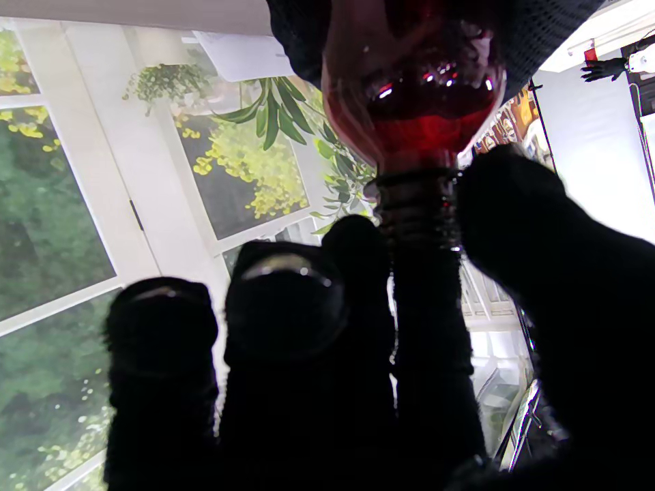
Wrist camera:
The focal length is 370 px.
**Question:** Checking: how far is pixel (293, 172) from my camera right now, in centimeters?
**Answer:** Approximately 64.8 centimeters.

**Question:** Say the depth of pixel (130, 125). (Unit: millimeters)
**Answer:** The depth is 446 millimeters.

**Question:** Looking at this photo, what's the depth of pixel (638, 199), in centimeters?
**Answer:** Close to 332.9 centimeters.

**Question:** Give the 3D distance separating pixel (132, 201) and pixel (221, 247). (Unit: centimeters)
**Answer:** Estimated: 13.4 centimeters.

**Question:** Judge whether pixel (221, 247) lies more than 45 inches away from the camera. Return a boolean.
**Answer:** False

